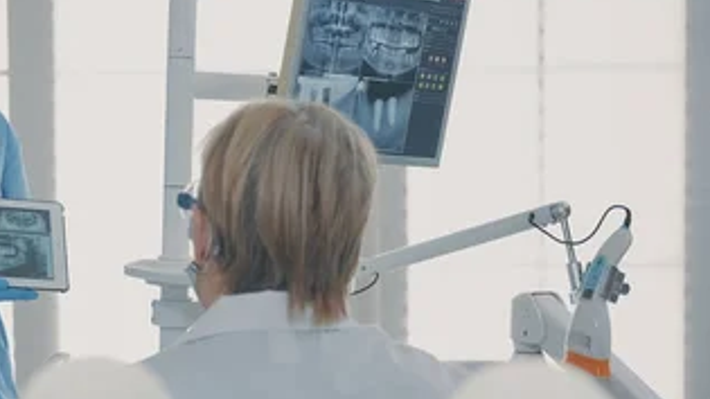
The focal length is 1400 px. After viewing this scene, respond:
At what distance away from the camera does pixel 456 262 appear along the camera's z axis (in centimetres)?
339

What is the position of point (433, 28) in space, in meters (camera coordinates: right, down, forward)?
(0.12, -0.25, 2.10)

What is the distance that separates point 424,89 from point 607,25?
4.41ft

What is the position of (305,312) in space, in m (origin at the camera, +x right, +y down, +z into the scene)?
(-0.04, 0.09, 1.13)

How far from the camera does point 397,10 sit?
2060 mm

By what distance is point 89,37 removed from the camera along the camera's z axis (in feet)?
11.1

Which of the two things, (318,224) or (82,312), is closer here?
(318,224)

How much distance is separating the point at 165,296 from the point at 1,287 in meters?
0.33

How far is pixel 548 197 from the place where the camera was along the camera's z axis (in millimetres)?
3371

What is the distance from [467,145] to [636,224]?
436 millimetres

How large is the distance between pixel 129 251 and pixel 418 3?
152 centimetres

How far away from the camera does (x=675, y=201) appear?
3.33 metres

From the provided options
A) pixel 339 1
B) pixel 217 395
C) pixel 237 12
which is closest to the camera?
pixel 217 395

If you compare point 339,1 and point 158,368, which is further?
point 339,1

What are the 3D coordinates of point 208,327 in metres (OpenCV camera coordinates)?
(-0.12, 0.10, 1.11)

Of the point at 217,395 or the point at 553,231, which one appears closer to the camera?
the point at 217,395

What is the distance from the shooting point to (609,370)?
181cm

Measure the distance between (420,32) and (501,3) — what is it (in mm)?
1317

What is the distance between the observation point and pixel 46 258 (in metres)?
2.22

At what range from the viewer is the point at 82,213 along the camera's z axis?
3.38 m

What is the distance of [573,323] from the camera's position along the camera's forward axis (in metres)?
1.80

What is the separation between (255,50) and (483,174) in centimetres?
62

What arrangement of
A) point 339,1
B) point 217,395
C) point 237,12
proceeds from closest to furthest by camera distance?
point 217,395, point 339,1, point 237,12
